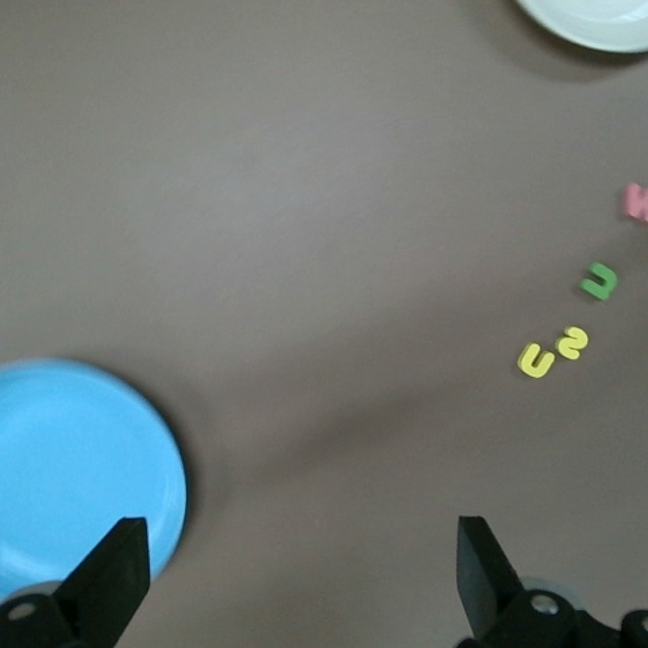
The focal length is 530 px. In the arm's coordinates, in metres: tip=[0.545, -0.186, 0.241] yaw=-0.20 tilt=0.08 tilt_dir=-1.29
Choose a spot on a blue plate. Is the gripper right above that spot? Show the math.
Blue plate: at (46, 451)
Where the gripper would land: (312, 359)
Offset right in the image ≈ -0.208 m
Offset up in the image ≈ -0.066 m
Image right, in the arm's axes = (cos(yaw), sin(yaw)) = (cos(-0.20), sin(-0.20)) = (0.980, -0.199)
Image up, in the arm's axes = (-sin(yaw), cos(yaw)) = (0.199, 0.980)
Move = offset right · image right + offset up · image up = -0.208 · (0.980, -0.199) + (-0.066) · (0.199, 0.980) = (-0.217, -0.023) m
New position = tip + move = (0.545, -0.186) + (-0.217, -0.023) = (0.328, -0.209) m
Length of the move = √((-0.217)² + (-0.023)²) = 0.218 m
Lined up (within 0.02 m)? 0.218 ≥ 0.02, so no
